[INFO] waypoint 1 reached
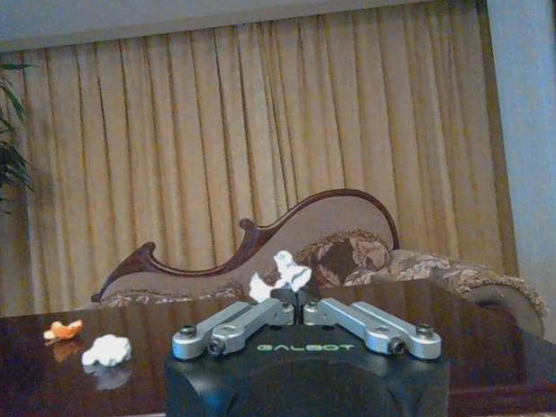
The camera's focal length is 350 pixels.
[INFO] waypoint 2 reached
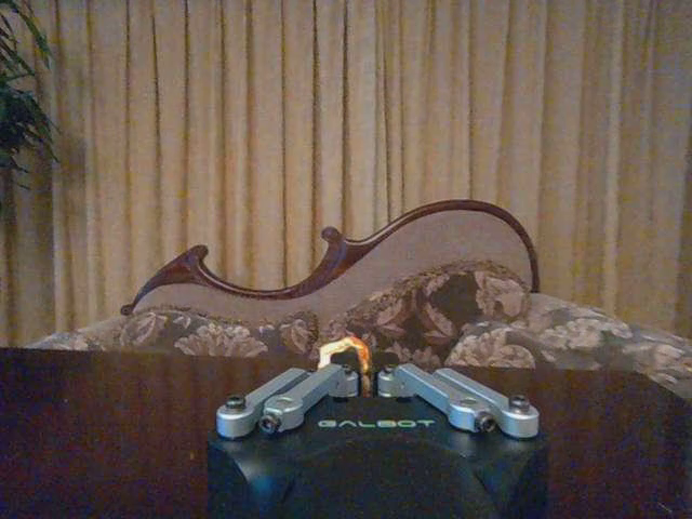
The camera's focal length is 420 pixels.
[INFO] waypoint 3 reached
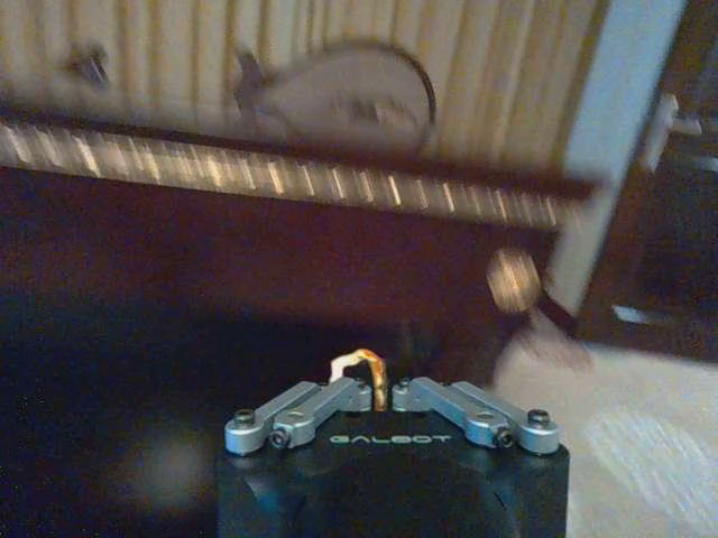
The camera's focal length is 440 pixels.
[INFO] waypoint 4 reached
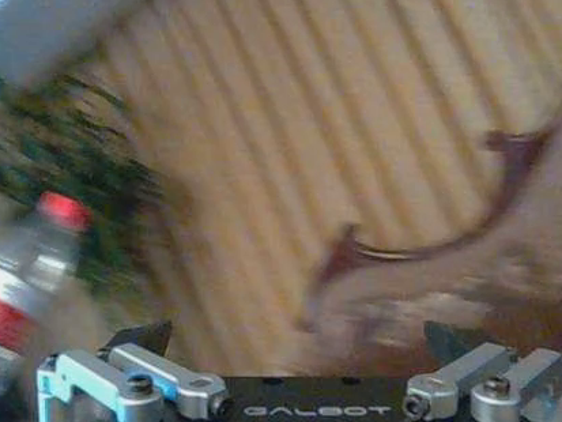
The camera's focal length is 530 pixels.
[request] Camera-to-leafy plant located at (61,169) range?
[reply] 2.09 meters.
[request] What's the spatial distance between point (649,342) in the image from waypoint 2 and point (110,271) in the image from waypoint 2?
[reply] 2.43 meters.
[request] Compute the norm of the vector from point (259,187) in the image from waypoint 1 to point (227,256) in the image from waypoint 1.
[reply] 0.52 meters.
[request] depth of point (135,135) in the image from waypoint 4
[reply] 2.80 meters.
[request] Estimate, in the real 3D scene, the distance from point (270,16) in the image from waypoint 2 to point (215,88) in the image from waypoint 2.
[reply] 0.46 meters.
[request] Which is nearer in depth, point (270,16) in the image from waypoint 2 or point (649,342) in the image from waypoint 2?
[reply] Point (649,342) in the image from waypoint 2.
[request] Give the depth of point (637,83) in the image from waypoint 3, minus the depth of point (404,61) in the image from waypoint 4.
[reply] -0.51 meters.
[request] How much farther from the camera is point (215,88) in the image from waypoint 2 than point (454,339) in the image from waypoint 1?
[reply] 1.77 meters.
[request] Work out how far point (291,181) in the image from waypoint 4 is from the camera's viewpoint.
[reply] 2.50 meters.
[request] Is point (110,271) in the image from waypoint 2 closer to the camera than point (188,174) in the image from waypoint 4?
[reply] Yes.
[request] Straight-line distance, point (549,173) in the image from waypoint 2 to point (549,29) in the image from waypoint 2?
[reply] 0.70 meters.
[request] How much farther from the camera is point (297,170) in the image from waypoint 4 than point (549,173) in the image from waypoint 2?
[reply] 0.38 meters.
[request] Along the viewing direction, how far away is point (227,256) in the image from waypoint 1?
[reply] 2.43 meters.
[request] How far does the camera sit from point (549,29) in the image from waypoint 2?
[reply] 2.05 meters.
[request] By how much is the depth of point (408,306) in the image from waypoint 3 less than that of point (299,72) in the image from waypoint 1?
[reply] 2.10 meters.
